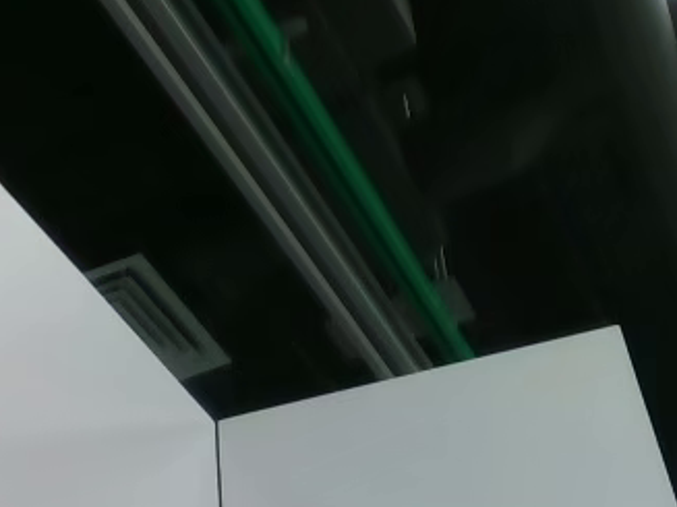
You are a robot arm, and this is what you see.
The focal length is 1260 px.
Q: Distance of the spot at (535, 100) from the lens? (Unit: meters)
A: 3.00
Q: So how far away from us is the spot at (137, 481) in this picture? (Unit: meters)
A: 0.99
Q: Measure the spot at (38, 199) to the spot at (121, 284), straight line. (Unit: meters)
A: 0.32
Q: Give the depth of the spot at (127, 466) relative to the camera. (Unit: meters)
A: 0.98
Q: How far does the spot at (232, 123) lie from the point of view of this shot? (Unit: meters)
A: 2.54
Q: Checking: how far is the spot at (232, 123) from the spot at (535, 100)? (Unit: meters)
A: 0.83
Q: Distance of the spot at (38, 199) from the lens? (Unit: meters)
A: 2.73
